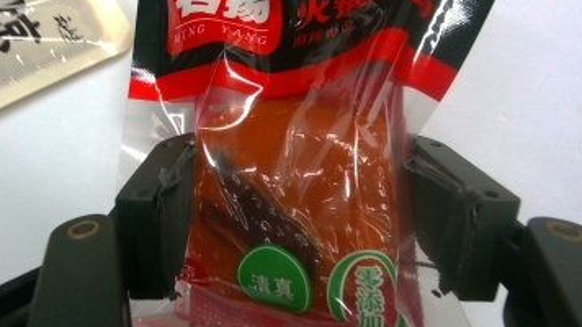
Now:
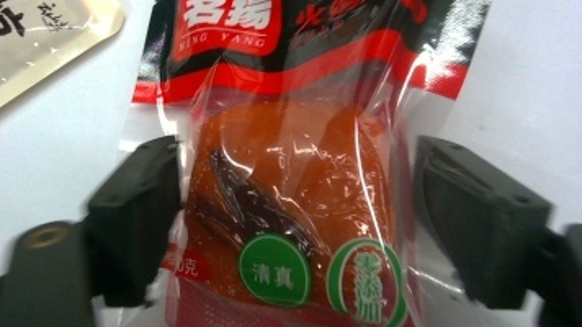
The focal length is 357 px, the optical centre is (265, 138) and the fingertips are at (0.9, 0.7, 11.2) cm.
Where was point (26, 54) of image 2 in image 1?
[39, 60]
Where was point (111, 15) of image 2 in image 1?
[123, 35]
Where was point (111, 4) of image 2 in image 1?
[123, 25]
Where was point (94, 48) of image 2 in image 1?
[103, 62]
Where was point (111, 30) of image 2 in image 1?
[121, 48]
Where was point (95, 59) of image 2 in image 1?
[102, 72]
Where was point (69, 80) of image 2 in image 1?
[75, 88]
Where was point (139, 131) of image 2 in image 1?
[140, 129]
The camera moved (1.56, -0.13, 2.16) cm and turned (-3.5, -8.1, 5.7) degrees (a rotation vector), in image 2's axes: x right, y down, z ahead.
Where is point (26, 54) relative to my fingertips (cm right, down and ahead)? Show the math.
Match in image 1: (39, 60)
Lens distortion: small
With the camera's turn undone = (39, 60) rotated by (3.5, 8.1, -5.7) degrees = (95, 63)
Disparity in x = 95 - 26 = 69 px
Pixels from centre = 95 - 265 = -170 px
Depth = (focal length * move right - pixels from centre * move ahead) / disparity = (357 * 1.56 - (-170) * 2.16) / 69 = (556.92 - (-367.2)) / 69 = 924.12 / 69 = 13.4 cm
Right of the camera = (x - centre x) * depth / focal length = (26 - 265) * 13.4 / 357 = -9.0 cm
Down from the camera = (y - centre y) * depth / focal length = (54 - 138) * 13.4 / 357 = -3.2 cm
Offset = (right, down, depth) - fingertips = (-9.0, -3.2, 13.4) - (0.9, 0.7, 11.2) = (-9.9, -3.9, 2.2) cm
If I closed now, would that point be between the fingertips? no
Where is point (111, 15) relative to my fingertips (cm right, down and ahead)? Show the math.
Match in image 1: (123, 35)
Lens distortion: small
With the camera's turn undone = (123, 35) rotated by (3.5, 8.1, -5.7) degrees = (167, 28)
Disparity in x = 167 - 111 = 56 px
Pixels from centre = 167 - 265 = -98 px
Depth = (focal length * move right - pixels from centre * move ahead) / disparity = (357 * 1.56 - (-98) * 2.16) / 56 = (556.92 - (-211.68)) / 56 = 768.6 / 56 = 13.7 cm
Right of the camera = (x - centre x) * depth / focal length = (111 - 265) * 13.7 / 357 = -5.9 cm
Down from the camera = (y - centre y) * depth / focal length = (15 - 138) * 13.7 / 357 = -4.7 cm
Offset = (right, down, depth) - fingertips = (-5.9, -4.7, 13.7) - (0.9, 0.7, 11.2) = (-6.8, -5.4, 2.5) cm
If I closed now, would that point be between the fingertips? no
